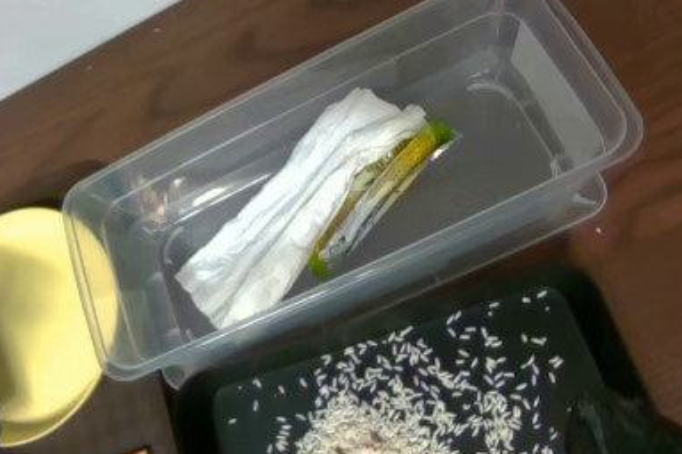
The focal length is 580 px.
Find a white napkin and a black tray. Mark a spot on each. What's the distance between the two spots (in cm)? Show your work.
White napkin: at (237, 275), depth ≈ 41.0 cm
Black tray: at (218, 396), depth ≈ 41.0 cm
Difference in the image plane ≈ 8.7 cm
Depth difference = 41.0 − 41.0 = 0.0 cm
Straight-line distance = √(difference in the image plane² + depth difference²) = √(8.7² + 0.0²) = 8.7 cm
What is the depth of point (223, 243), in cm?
42.7
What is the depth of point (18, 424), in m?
0.448
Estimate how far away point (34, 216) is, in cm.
48.4
